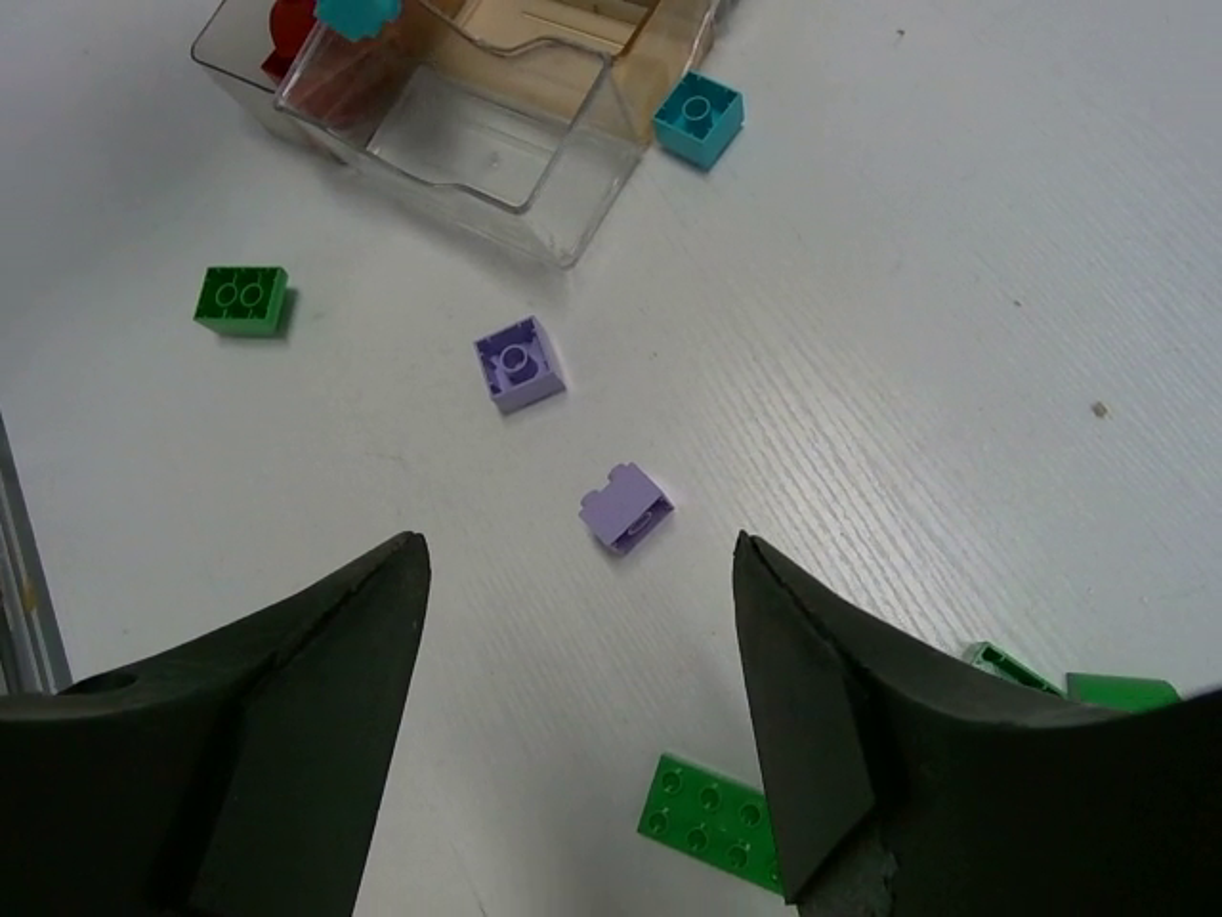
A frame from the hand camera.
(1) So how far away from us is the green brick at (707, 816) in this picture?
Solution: 29.0 centimeters from the camera.
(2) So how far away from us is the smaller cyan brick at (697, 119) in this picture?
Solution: 35.5 centimeters from the camera.
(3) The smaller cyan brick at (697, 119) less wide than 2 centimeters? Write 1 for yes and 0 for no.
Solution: 0
